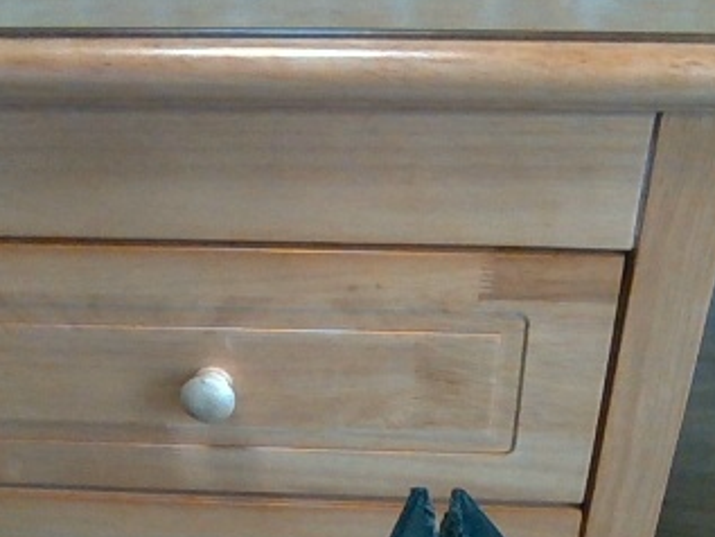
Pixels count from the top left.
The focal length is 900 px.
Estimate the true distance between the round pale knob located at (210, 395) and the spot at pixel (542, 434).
6.3 inches.
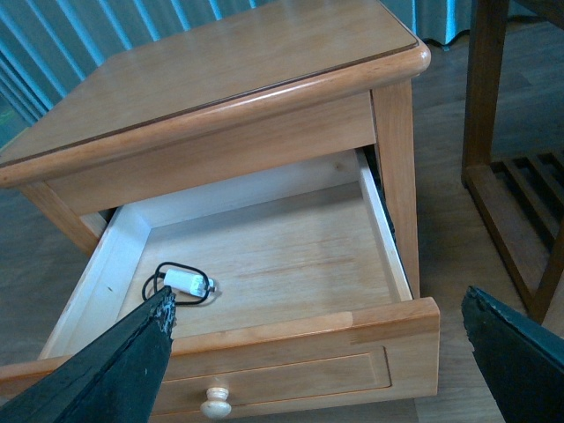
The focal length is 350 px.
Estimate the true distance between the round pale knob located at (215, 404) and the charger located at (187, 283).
6.1 inches.
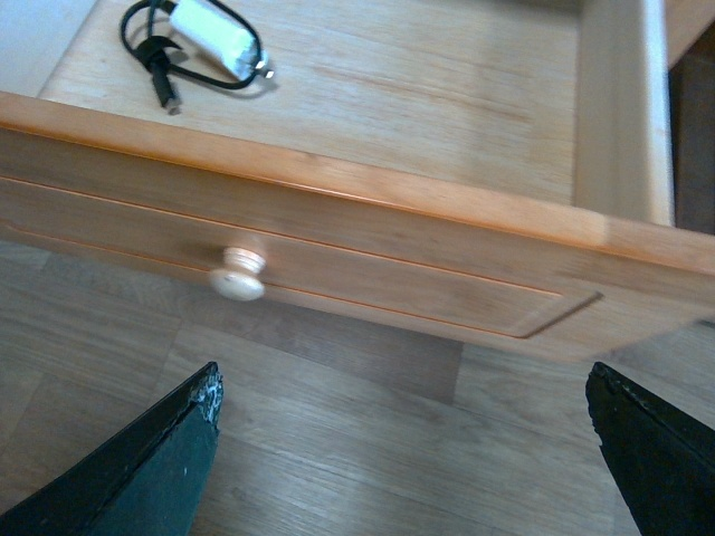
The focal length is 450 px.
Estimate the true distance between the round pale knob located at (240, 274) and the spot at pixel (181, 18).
6.9 inches.
